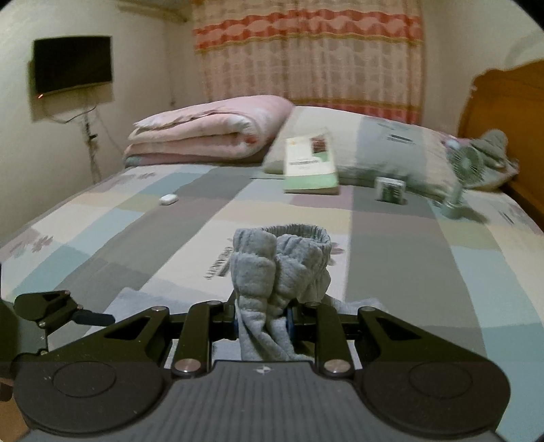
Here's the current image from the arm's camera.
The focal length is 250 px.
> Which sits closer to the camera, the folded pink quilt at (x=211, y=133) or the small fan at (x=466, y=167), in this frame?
small fan
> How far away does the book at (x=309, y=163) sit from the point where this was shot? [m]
0.776
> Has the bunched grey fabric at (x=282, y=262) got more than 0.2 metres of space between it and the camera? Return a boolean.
False
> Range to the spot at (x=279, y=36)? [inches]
74.9
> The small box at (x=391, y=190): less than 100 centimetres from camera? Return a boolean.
True
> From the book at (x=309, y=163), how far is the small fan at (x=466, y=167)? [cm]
48.3
